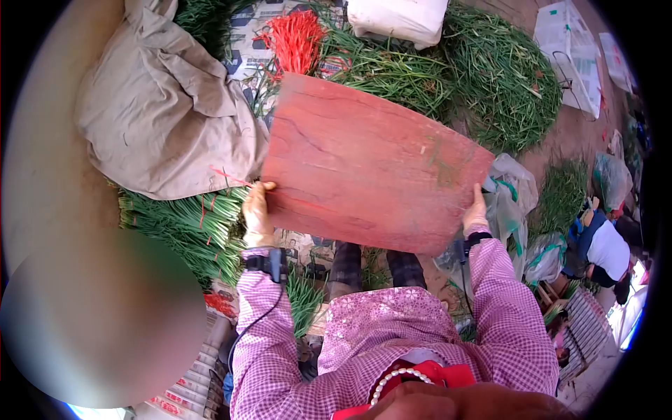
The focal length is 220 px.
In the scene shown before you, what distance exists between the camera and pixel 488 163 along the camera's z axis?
19.41 inches

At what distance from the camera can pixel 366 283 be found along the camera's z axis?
1.209 m

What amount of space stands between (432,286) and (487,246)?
38.97 inches

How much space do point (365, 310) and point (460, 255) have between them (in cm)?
29.2

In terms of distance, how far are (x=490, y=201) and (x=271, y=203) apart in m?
0.870

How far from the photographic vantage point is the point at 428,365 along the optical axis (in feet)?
0.539

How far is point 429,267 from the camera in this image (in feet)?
3.885

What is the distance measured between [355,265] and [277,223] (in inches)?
11.96

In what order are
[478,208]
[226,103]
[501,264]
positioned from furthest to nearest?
[226,103] → [478,208] → [501,264]

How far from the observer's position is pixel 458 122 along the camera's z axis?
820 mm

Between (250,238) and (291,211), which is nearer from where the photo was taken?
(250,238)

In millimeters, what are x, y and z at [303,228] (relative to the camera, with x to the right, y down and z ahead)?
(-67, 63, 569)

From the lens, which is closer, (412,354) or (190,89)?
(412,354)

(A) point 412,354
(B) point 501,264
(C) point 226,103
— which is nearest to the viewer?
(A) point 412,354

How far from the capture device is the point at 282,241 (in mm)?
1068

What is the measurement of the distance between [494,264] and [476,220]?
16.6 cm

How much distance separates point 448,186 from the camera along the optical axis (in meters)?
0.530

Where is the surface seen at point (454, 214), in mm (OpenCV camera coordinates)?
(381, 29, 577)

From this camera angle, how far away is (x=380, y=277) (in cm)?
121.5

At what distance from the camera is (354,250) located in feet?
2.537

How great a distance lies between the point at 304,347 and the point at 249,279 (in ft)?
4.699

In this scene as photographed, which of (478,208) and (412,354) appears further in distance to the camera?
(478,208)

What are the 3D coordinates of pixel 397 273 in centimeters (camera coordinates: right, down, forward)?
(23.0, 22.7, 67.1)
